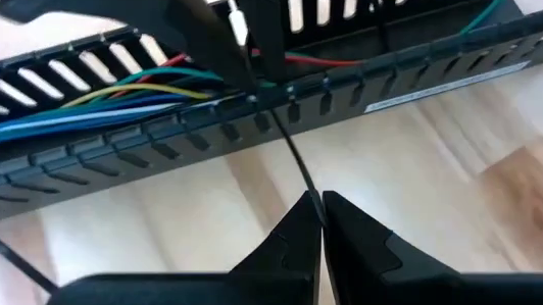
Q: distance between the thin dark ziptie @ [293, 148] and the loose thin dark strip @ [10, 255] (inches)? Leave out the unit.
5.8
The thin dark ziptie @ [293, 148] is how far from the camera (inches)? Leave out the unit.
6.6
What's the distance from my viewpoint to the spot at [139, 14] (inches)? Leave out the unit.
3.7
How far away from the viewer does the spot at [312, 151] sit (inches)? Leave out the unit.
6.7
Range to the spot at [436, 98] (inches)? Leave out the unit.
6.7
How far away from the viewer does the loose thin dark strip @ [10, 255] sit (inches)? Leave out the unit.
6.6
